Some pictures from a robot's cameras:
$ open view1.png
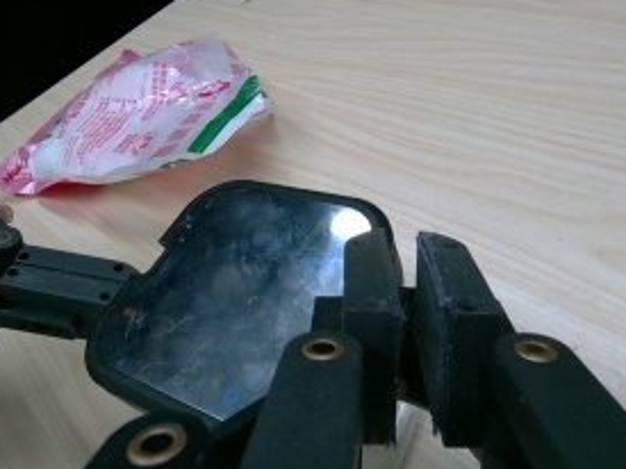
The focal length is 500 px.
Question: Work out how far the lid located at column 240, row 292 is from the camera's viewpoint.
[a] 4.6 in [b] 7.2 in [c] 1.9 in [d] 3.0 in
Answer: a

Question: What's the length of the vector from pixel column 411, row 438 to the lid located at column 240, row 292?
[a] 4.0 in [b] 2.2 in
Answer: a

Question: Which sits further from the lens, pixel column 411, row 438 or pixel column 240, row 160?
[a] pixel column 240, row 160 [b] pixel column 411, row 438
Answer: a

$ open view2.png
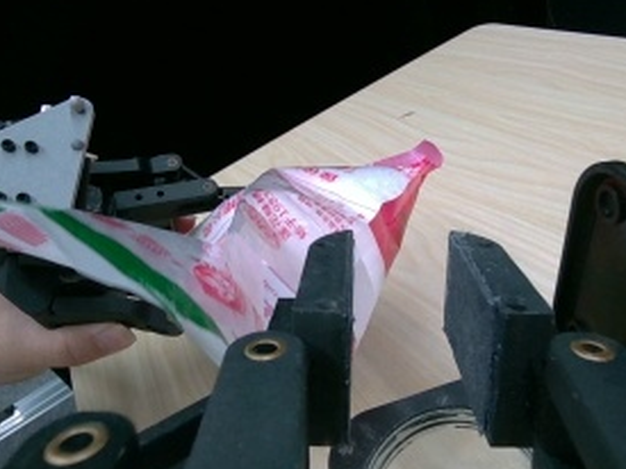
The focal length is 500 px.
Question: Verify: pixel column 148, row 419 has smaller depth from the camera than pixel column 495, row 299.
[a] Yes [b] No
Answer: b

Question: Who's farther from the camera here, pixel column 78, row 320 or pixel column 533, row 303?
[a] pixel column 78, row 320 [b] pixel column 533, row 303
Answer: a

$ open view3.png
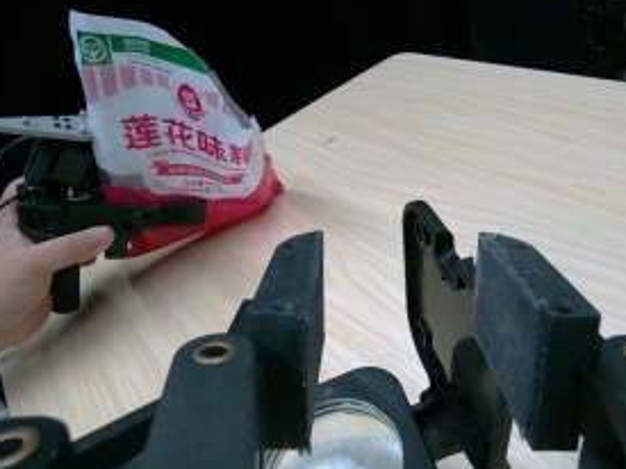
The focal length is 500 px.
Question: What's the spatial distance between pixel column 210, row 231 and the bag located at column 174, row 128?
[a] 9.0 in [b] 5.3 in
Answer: b

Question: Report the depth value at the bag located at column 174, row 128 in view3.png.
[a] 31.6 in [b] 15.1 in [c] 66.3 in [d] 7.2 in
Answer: b

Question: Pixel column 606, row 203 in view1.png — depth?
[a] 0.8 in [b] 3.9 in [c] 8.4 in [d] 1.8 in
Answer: c

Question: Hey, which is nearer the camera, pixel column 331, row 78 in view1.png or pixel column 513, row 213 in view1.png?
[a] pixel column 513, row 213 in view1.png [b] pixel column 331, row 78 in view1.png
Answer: a

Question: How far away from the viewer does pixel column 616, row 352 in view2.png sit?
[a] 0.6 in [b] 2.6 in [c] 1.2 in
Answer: b

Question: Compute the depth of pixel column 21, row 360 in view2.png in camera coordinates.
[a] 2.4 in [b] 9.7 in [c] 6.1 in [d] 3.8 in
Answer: b

